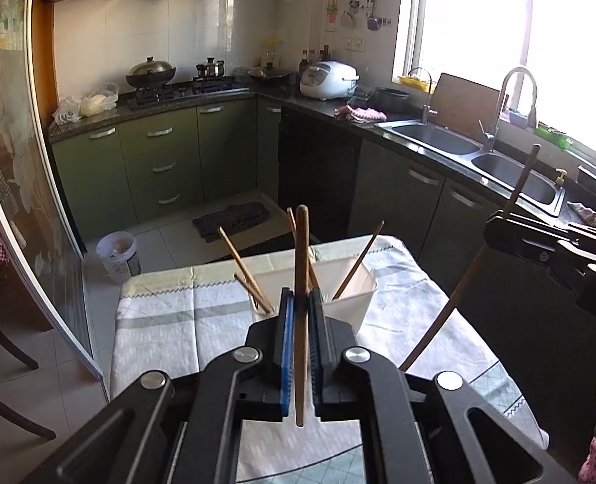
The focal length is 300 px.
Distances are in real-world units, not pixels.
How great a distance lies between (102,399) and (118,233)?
902 millimetres

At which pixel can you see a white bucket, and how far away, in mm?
(119,257), 1307 mm

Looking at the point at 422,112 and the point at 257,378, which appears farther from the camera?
the point at 422,112

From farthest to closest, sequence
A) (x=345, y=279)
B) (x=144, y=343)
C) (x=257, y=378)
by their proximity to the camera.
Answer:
1. (x=144, y=343)
2. (x=345, y=279)
3. (x=257, y=378)

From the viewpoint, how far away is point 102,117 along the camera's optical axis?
4.103 feet

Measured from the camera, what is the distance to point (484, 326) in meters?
0.907

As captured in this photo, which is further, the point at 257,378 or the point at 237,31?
the point at 237,31

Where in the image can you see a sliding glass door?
(18, 151)

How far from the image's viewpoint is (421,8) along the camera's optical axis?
3.924ft

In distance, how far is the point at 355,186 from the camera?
127.7cm

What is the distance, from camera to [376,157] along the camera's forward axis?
3.660 feet

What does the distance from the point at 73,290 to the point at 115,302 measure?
256 mm

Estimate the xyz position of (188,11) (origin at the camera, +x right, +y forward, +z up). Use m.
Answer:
(-0.771, 1.494, 1.593)

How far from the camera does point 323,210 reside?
1.549 metres

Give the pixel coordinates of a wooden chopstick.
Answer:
(300, 257)

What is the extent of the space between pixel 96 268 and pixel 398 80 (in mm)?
2075

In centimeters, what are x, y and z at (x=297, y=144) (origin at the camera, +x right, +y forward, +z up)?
(-0.5, 150.7, 51.6)

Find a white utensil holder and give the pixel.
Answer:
(350,295)

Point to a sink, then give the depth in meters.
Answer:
(494, 160), 1.030 meters

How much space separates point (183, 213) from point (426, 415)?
78.06 inches

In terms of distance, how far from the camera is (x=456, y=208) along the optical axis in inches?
35.07

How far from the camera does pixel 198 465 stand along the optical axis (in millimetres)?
43

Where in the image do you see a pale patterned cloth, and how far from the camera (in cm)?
(167,329), 44.0 cm
